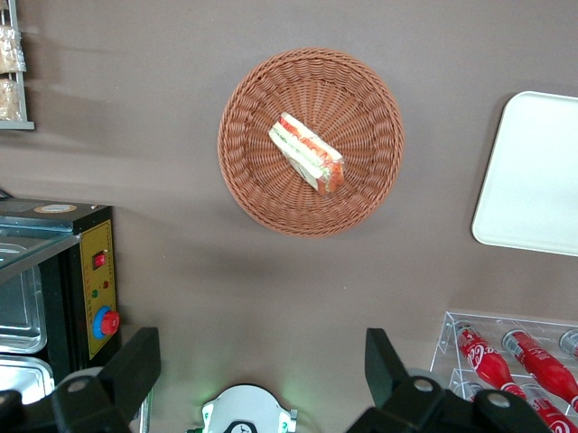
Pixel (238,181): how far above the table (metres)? 0.044
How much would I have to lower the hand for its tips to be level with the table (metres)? 0.475
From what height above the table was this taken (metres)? 0.619
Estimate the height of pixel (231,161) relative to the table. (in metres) 0.045
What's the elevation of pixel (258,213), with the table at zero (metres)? 0.056
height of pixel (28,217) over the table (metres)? 0.118
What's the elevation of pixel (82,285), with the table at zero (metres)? 0.117
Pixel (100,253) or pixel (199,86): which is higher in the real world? pixel (100,253)
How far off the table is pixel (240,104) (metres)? 0.042
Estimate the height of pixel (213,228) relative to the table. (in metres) 0.000
